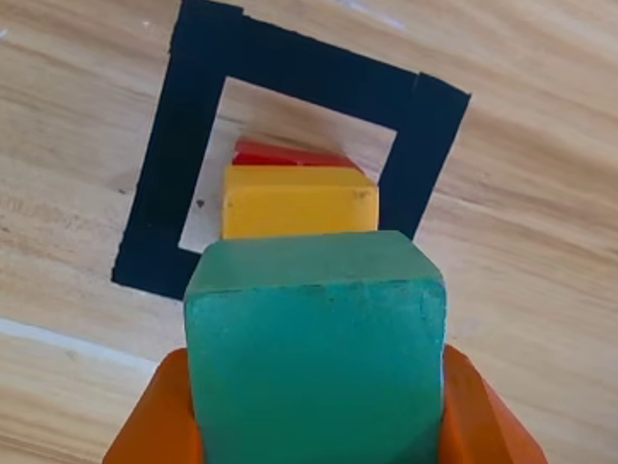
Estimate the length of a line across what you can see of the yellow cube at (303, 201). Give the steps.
Real span ≈ 3.7 cm
Edge pixels: (224, 201), (378, 201)
Span in the image = 378 - 224 = 154 px
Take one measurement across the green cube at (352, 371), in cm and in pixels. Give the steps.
Real span ≈ 4.2 cm
Edge pixels: (191, 380), (442, 367)
Span in the image = √((442 - 191)² + (380 - 367)²) = 251 px
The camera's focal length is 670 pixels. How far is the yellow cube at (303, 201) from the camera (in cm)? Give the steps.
Depth = focal length × real span / span in the image = 670 × 3.7 / 154 = 16.1 cm
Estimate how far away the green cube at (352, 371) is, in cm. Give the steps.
Depth = focal length × real span / span in the image = 670 × 4.2 / 251 = 11.2 cm
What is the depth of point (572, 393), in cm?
27.3
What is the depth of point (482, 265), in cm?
25.3
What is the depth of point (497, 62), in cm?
22.8
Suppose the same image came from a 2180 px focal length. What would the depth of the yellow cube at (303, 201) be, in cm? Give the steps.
Depth = focal length × real span / span in the image = 2180 × 3.7 / 154 = 52.4 cm
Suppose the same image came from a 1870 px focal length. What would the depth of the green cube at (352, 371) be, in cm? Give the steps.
Depth = focal length × real span / span in the image = 1870 × 4.2 / 251 = 31.3 cm
